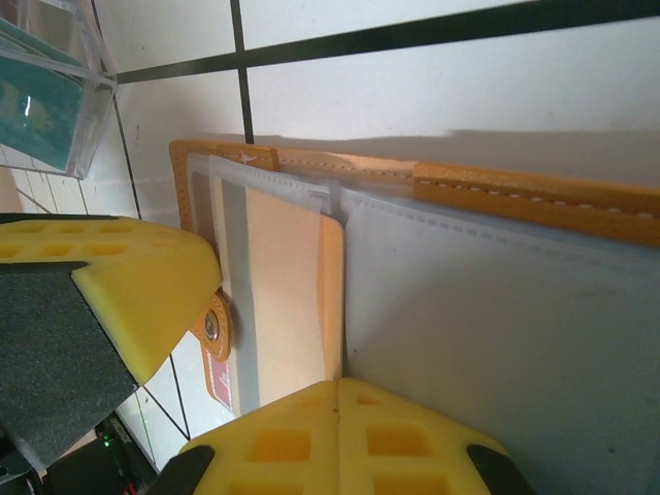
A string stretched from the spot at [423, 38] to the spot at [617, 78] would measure 2.9 cm.
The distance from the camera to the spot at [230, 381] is 14.6 cm.
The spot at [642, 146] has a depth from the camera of 4.9 cm.
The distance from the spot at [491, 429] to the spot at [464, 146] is 4.7 cm.
